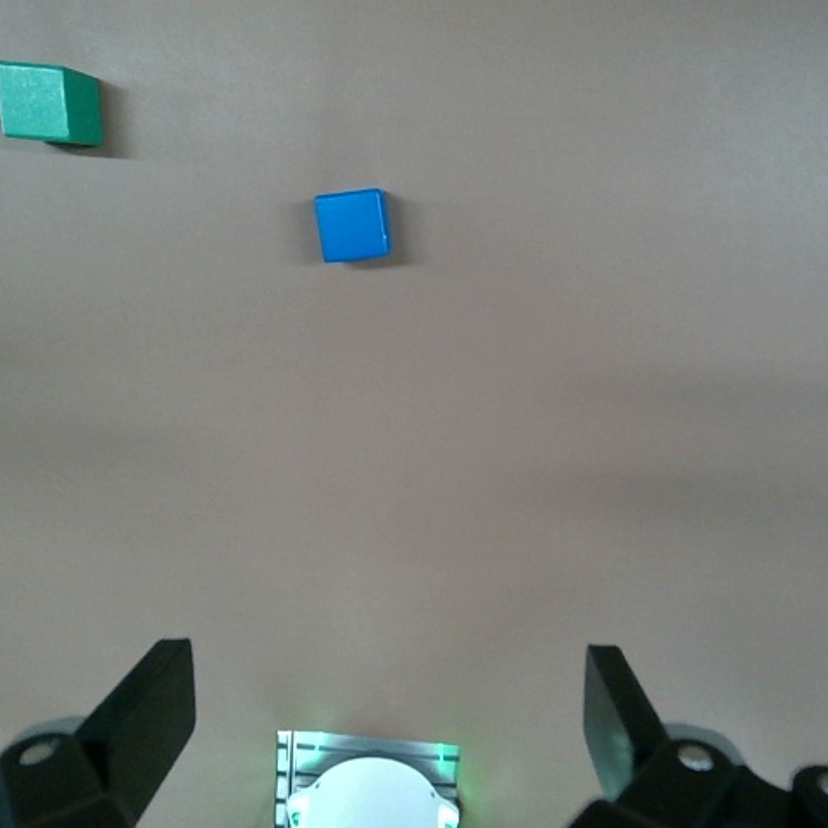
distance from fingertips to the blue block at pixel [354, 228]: 39.4 cm
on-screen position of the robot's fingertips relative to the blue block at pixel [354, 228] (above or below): below
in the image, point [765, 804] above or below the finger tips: below
